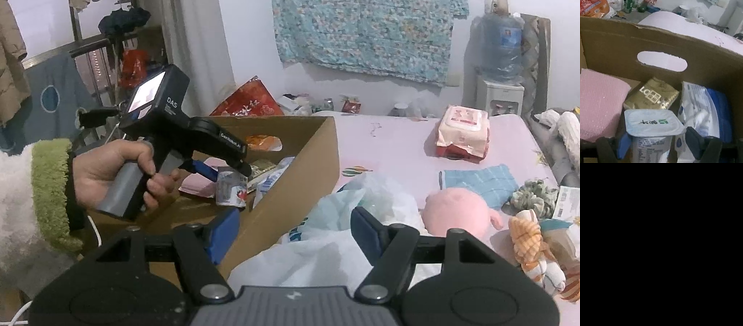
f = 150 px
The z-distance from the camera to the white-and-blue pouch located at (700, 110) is 214mm.
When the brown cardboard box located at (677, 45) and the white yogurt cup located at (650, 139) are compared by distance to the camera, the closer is the white yogurt cup.
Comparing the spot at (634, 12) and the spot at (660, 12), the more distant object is the spot at (634, 12).
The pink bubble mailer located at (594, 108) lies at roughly 205mm from the camera.
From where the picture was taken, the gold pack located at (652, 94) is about 240mm away.
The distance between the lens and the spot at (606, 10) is 1281mm.
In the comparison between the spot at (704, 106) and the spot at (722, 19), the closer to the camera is the spot at (704, 106).
